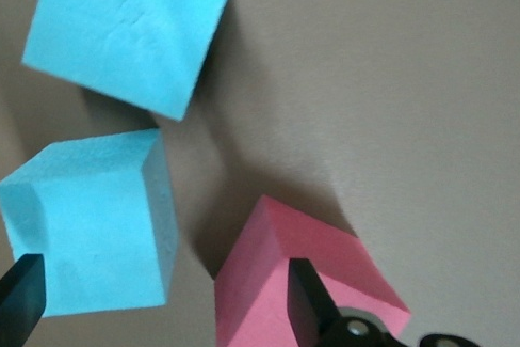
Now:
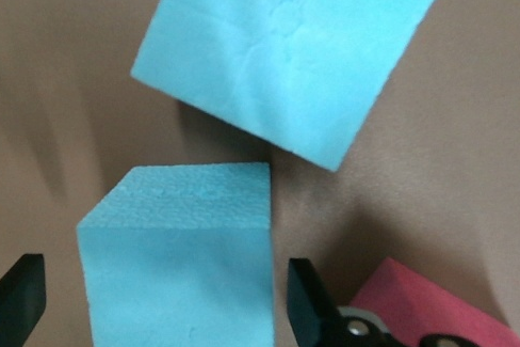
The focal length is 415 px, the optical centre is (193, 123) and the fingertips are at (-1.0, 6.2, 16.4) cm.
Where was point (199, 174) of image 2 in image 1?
[102, 142]
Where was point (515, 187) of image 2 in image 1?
[346, 128]
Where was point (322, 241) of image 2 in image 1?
[211, 188]
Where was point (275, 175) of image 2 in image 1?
[167, 139]
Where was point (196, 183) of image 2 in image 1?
[98, 148]
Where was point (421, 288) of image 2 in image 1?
[290, 215]
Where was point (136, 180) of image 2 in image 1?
[50, 152]
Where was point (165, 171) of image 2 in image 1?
[75, 143]
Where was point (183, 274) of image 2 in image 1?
[82, 214]
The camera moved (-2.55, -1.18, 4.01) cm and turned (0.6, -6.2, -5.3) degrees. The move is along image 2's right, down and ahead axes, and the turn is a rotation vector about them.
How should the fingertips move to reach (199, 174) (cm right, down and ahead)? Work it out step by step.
In image 1: (102, 142)
Lens distortion: small
With the camera's turn undone = (102, 142) rotated by (-0.6, 6.2, 5.3) degrees = (147, 140)
Parallax in x = 147 - 199 = -52 px
Pixels from centre = 147 - 193 = -46 px
Depth = (focal length × move right - pixels from centre × move ahead) / parallax = (415 × (-2.55) - (-46) × 4.01) / (-52) = (-1058.25 - (-184.46)) / (-52) = -873.79 / (-52) = 16.8 cm
Right of the camera = (x - centre x) × depth / focal length = (199 - 193) × 16.8 / 415 = 0.2 cm
Down from the camera = (y - centre y) × depth / focal length = (174 - 123) × 16.8 / 415 = 2.1 cm
From the fingertips = (right, down, depth) - fingertips = (0.2, 2.1, 16.8) - (-1.0, 6.2, 16.4) = (1.2, -4.1, 0.4) cm
Between the fingers? no
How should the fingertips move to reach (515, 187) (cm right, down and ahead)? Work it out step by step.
In image 1: (346, 128)
Lens distortion: small
With the camera's turn undone = (346, 128) rotated by (-0.6, 6.2, 5.3) degrees = (398, 150)
Parallax in x = 398 - 515 = -117 px
Pixels from centre = 398 - 193 = 205 px
Depth = (focal length × move right - pixels from centre × move ahead) / parallax = (415 × (-2.55) - 205 × 4.01) / (-117) = (-1058.25 - 822.05) / (-117) = -1880.3 / (-117) = 16.1 cm
Right of the camera ≈ 12.7 cm
Down from the camera ≈ 2.5 cm
From the fingertips = (right, down, depth) - fingertips = (12.7, 2.5, 16.1) - (-1.0, 6.2, 16.4) = (13.7, -3.7, -0.3) cm
Between the fingers? no
